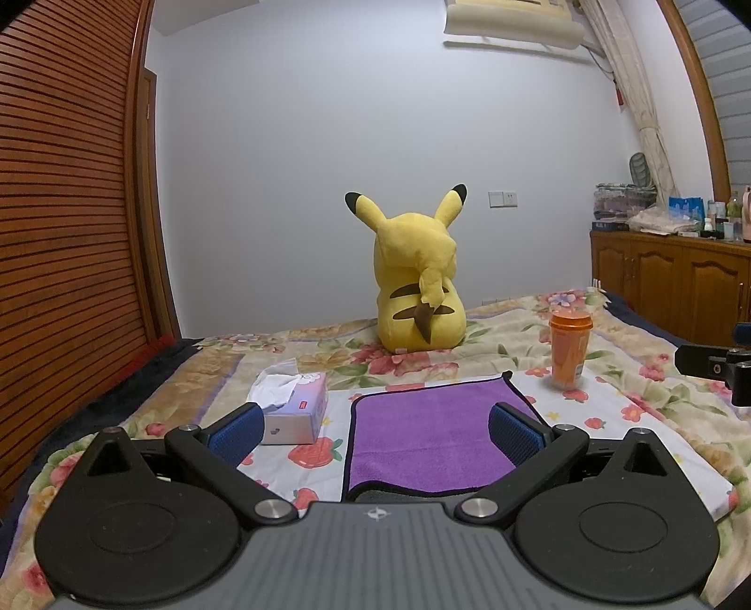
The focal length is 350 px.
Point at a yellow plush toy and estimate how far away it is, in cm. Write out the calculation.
Location: (421, 310)
Edge pixels: (407, 213), (417, 350)
Apparent size = sqrt((417 - 407)**2 + (350 - 213)**2) = 137 px
True size ~ 35.2 cm
Distance = focal length * true size / apparent size = 350 * 35.2 / 137 = 89.9 cm
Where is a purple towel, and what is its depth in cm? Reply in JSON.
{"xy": [426, 439], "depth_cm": 48.1}
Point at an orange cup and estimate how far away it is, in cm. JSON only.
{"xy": [569, 327], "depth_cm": 52.8}
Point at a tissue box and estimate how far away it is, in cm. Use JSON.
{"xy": [295, 422], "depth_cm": 48.9}
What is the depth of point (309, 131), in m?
1.655
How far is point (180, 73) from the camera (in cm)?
148.3
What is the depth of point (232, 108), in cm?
158.3
